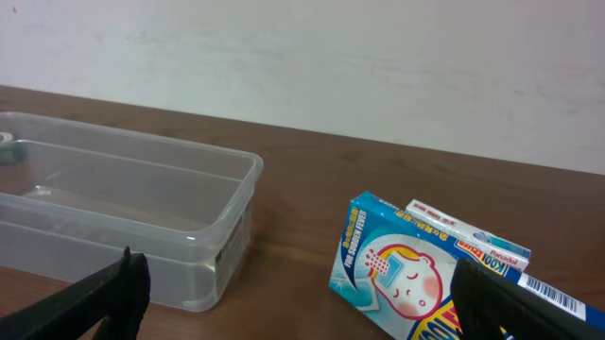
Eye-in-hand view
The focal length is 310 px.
I need the approach-axis distance from the fingertips to the container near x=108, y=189. I need it in millimetres. -> Close to 246 millimetres.
If the gripper were to line up with the container, would it shift left or right? -> The container? left.
